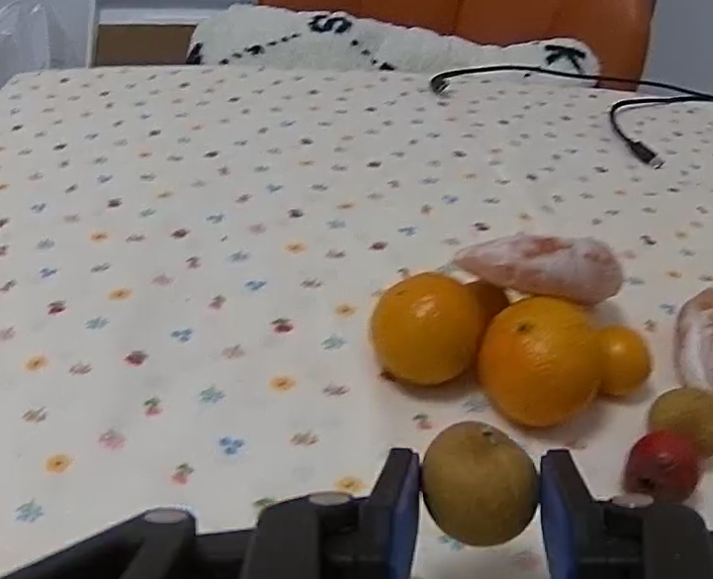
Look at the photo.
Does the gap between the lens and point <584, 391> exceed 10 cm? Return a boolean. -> true
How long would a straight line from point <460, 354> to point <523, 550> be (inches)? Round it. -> approx. 3 in
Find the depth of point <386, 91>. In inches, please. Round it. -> approx. 20 in
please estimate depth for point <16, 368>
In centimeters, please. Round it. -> approx. 24 cm
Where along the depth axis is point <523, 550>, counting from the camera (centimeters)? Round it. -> approx. 20 cm
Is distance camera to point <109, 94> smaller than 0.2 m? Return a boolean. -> false
